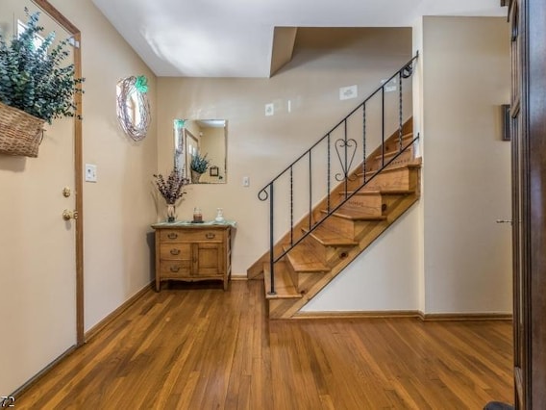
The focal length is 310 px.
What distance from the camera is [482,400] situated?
4.99ft

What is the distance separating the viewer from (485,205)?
2512mm

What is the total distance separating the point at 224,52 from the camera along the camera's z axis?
3.05 meters

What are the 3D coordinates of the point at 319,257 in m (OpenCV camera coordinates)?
(0.42, 0.47, 2.75)

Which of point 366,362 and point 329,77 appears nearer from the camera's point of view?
point 366,362

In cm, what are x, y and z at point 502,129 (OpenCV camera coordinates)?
(186, -61, 250)

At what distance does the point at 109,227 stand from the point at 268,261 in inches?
73.2

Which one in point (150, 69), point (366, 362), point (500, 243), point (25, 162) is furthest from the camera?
point (150, 69)

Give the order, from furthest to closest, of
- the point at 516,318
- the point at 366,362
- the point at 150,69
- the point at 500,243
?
1. the point at 150,69
2. the point at 500,243
3. the point at 366,362
4. the point at 516,318

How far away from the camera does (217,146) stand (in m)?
3.75

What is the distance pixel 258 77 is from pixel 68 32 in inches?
84.6

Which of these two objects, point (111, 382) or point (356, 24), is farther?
point (356, 24)

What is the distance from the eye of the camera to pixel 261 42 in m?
2.86

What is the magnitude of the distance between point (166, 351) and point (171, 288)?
1.46 metres

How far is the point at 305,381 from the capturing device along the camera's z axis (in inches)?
65.4

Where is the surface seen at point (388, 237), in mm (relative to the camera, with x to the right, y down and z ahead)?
(966, 269, 2559)

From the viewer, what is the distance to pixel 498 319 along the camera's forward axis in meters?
2.50

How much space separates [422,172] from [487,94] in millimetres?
830

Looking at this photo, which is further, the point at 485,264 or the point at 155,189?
the point at 155,189

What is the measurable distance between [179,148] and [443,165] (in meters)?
2.87

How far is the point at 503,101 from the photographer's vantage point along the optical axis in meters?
2.52

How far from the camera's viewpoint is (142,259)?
3191mm

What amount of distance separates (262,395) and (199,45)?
9.55 feet
